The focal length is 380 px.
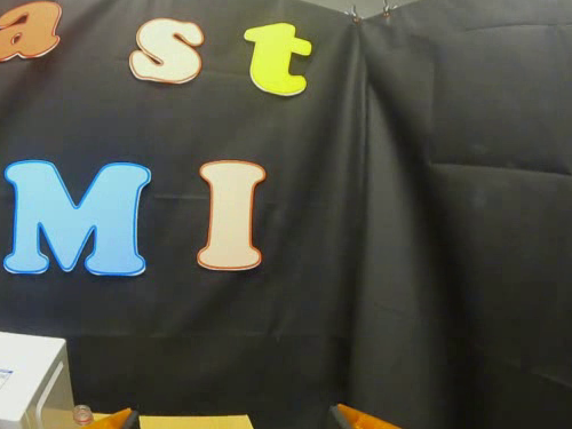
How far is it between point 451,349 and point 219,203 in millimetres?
650

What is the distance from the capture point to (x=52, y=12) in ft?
2.337

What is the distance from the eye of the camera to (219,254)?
0.870 meters

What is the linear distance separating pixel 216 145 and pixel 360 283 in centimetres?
51.4

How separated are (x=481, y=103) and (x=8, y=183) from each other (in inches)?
42.46

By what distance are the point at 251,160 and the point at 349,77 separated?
431 mm

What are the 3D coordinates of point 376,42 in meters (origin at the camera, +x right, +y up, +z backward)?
(0.290, 0.591, -0.979)

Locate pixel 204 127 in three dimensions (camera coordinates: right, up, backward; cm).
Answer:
(-19.5, 24.9, -87.4)

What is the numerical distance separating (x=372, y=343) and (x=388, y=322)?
7.0 centimetres

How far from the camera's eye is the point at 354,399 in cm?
77.4

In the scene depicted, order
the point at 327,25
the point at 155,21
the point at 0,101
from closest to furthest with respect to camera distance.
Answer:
the point at 0,101 → the point at 155,21 → the point at 327,25

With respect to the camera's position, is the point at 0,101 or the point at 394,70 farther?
the point at 394,70

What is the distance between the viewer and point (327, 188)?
0.974m

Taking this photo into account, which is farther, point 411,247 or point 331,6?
point 331,6

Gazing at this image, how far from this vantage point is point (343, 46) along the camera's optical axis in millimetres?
1034

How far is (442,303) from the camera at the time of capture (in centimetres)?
70.6

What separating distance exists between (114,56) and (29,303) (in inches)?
28.84

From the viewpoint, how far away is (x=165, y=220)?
0.827 metres

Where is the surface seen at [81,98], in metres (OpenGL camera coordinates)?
(-0.477, 0.340, -0.756)

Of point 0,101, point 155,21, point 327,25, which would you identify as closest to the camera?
point 0,101

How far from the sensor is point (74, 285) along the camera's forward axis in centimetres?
72.9

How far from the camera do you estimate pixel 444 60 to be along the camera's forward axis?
0.770 m

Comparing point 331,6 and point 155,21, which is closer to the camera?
point 155,21
